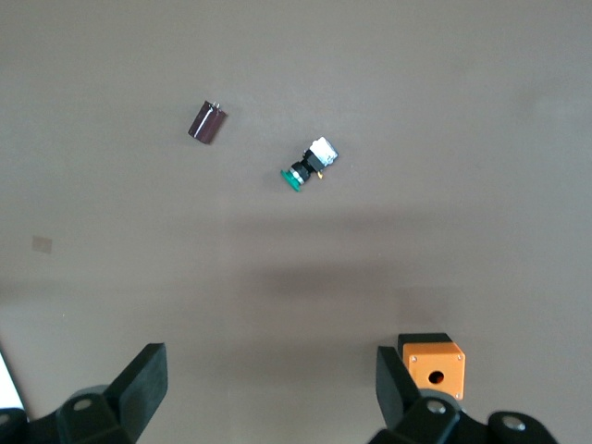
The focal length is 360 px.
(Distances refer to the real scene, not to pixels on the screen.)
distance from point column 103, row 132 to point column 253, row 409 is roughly 48.7 cm
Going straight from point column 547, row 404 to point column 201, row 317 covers 56.8 cm.
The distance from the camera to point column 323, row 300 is 54.6 cm.
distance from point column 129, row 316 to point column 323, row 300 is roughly 30.5 cm
